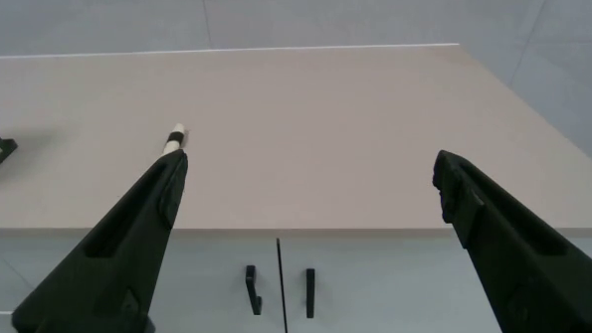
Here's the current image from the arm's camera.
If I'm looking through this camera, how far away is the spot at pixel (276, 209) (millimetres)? roughly 380 mm
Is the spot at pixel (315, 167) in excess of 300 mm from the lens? yes
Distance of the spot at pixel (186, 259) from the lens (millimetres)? roughly 409 mm
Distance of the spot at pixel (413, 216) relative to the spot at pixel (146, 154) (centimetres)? roughly 36.9 cm
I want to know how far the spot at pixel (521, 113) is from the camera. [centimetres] roughly 52.8 cm
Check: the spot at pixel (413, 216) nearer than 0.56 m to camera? yes
